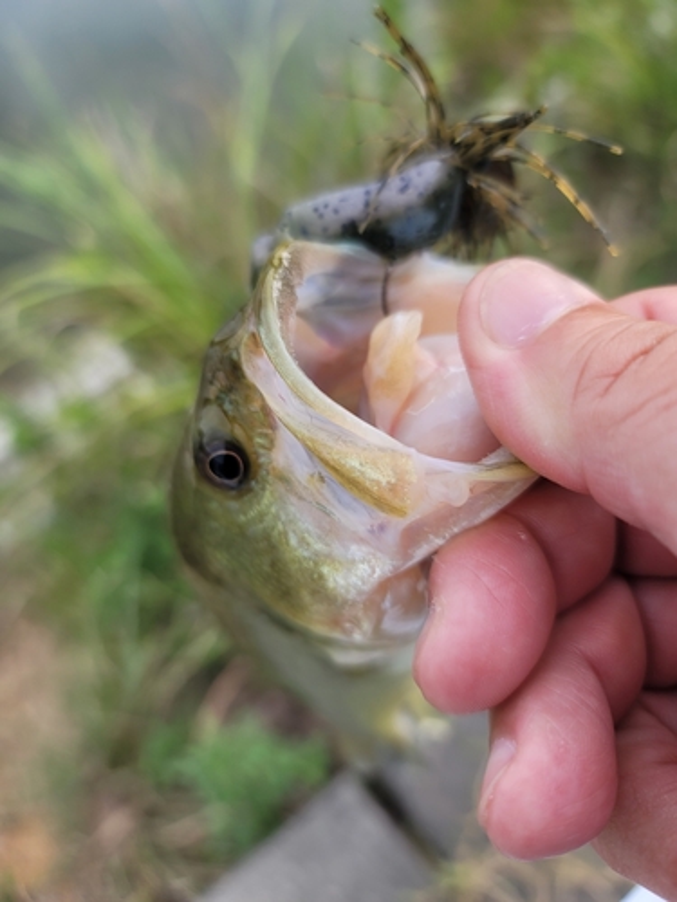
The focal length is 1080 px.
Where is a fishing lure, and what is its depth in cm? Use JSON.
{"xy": [439, 181], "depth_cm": 16.3}
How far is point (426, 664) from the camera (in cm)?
16.5
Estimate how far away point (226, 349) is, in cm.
16.2
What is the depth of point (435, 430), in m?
0.167
